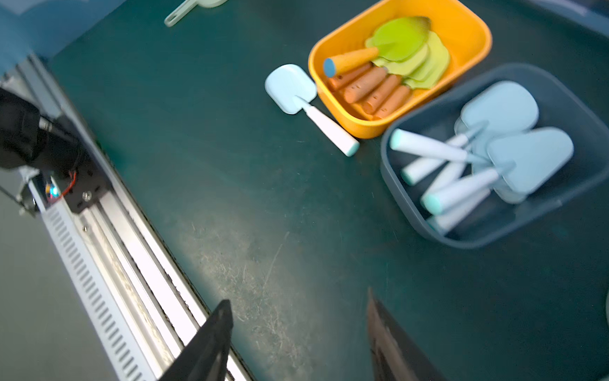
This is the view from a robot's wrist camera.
Order the spot at (92, 136) and the spot at (423, 162) by distance to the camera: which is closest? Answer: The spot at (423, 162) is in front.
If I'm looking through this camera, how far away is the spot at (24, 347)? Give it in meters. Answer: I'd say 0.337 m.
How much distance separates the camera from the spot at (564, 30)? Give it in meters. Answer: 0.400 m or so.
Is it the spot at (450, 351) or the spot at (99, 168) that's farther from the camera? Answer: The spot at (99, 168) is the more distant one.
Please report the distance between the lens and the spot at (177, 213). Give it in meters. Answer: Depth: 0.375 m.
